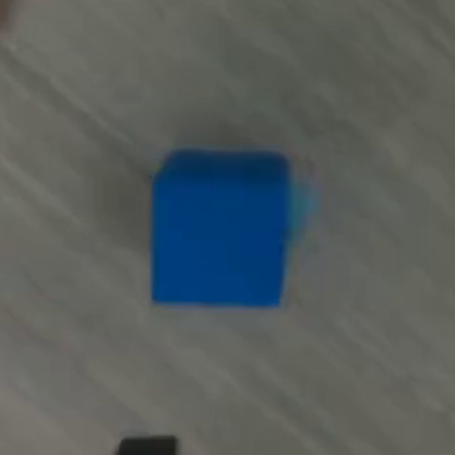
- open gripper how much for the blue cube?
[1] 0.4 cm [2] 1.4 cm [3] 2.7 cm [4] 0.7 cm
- 3
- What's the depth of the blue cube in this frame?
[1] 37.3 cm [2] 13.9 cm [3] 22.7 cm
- 3
